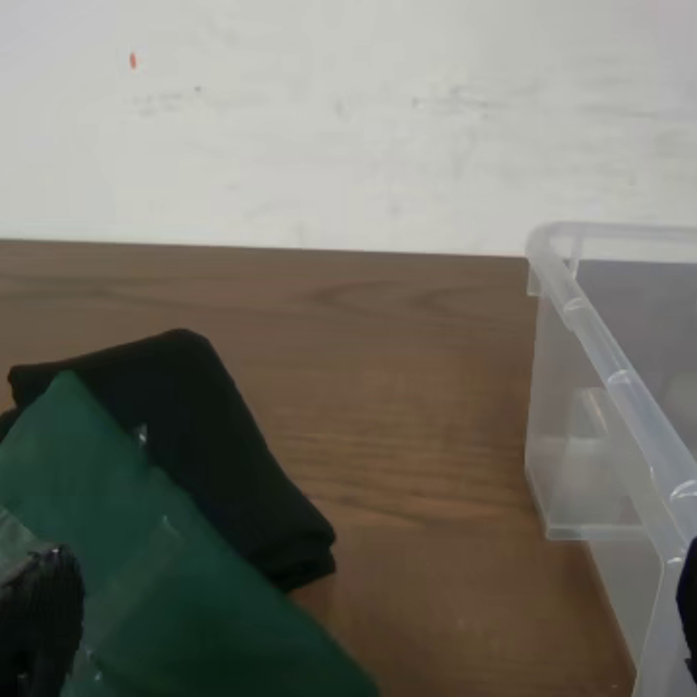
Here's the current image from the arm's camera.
**How far ahead of the fingertips is the green garment located at x=132, y=579, measured along the gripper's pointing direction?**
89 mm

**Operator question: is the green garment located at x=132, y=579 to the gripper's left in this view? Return a boolean.**
True

**Find the gripper-frame vertical offset from the pointing axis to the green garment located at x=132, y=579.**
Down by 95 mm

